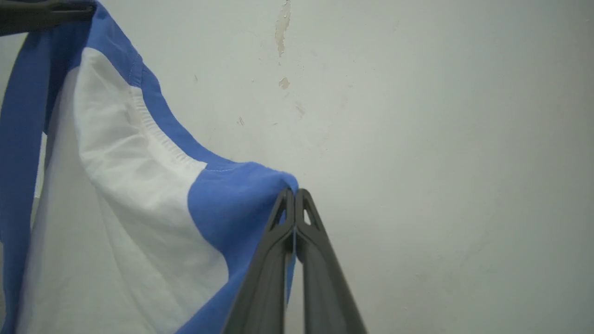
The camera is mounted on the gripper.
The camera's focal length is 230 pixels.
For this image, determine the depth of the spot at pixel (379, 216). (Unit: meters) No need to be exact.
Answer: roughly 0.33 meters
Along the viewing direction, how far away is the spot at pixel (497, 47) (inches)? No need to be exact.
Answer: roughly 12 inches
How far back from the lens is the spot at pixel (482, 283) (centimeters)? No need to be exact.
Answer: roughly 29 centimeters
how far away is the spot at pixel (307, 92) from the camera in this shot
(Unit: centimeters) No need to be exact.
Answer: roughly 33 centimeters
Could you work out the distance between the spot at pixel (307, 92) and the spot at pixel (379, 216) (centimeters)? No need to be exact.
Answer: roughly 21 centimeters
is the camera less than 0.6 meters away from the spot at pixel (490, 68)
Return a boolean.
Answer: true
